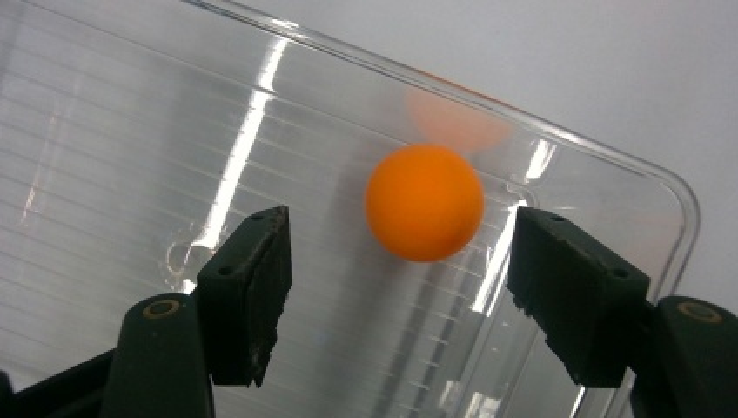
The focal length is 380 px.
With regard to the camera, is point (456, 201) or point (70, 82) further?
point (70, 82)

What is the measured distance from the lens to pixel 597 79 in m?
0.16

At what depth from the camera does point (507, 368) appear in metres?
0.17

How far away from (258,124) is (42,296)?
0.408 feet

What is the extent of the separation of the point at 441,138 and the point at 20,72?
0.18 metres

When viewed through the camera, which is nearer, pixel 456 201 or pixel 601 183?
pixel 456 201

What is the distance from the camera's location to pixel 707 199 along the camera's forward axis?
0.16m

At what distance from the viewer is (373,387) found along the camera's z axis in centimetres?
16.5

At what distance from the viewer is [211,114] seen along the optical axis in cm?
15.8

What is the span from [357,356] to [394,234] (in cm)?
7.0

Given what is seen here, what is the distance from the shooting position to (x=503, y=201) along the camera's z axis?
15.9 centimetres

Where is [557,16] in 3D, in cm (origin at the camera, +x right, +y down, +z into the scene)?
(7.8, -8.0, 15.5)

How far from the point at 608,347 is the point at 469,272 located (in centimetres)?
8.9

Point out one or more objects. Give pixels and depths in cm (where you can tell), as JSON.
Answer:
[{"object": "orange ball", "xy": [422, 204], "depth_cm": 11.9}, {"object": "clear plastic box", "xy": [131, 157]}]

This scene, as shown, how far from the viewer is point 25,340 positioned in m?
0.17

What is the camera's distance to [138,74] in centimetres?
15.8

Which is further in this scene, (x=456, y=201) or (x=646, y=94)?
(x=646, y=94)

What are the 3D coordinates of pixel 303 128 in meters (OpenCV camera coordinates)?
(-0.027, -0.034, 0.158)
